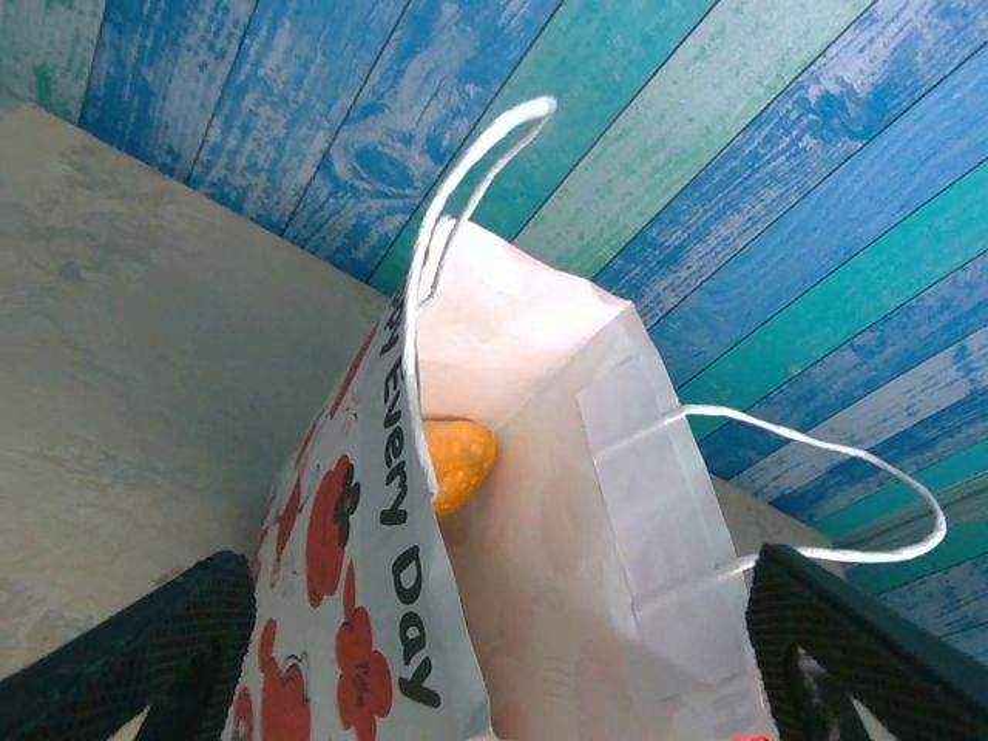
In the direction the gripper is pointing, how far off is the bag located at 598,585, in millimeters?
approximately 136 mm
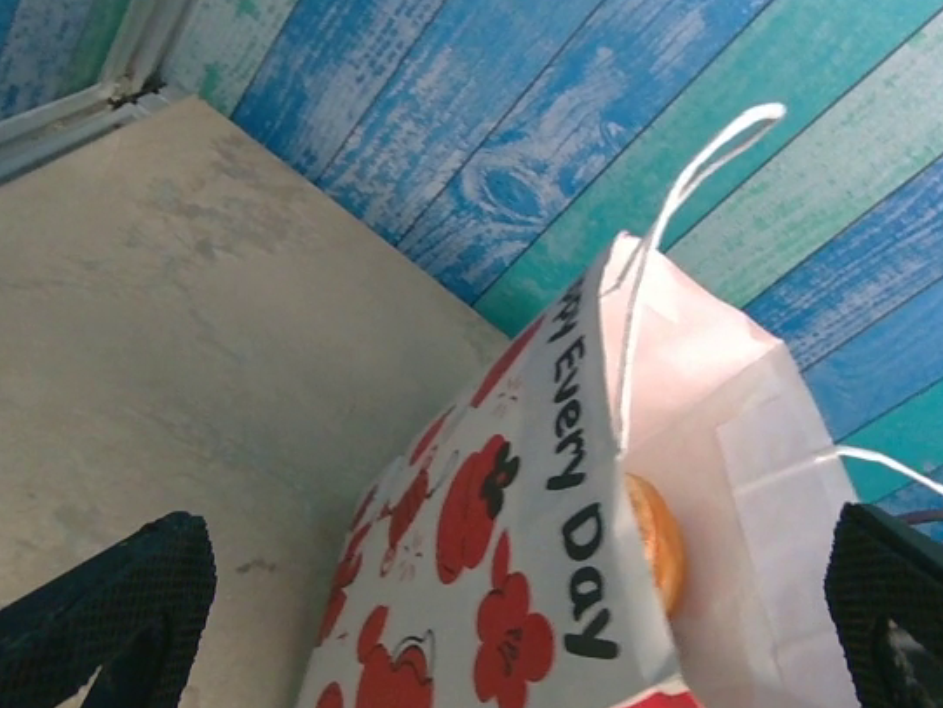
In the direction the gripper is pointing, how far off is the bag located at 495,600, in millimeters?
approximately 80 mm
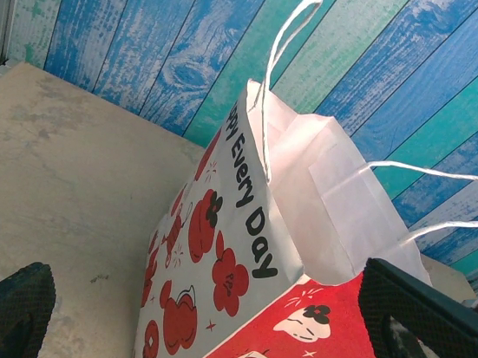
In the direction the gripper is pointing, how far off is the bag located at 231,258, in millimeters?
approximately 92 mm
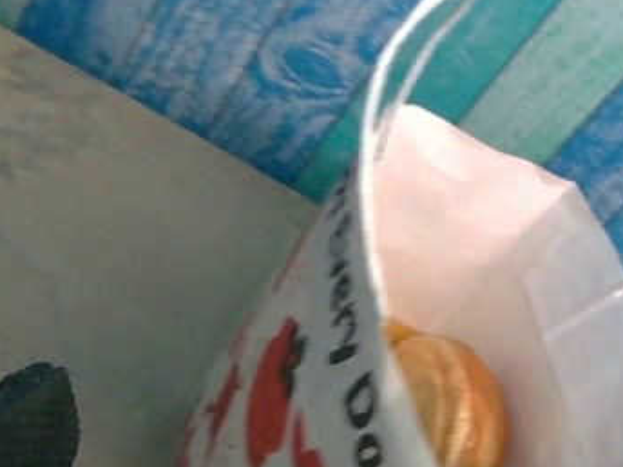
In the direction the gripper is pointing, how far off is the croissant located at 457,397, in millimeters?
approximately 167 mm
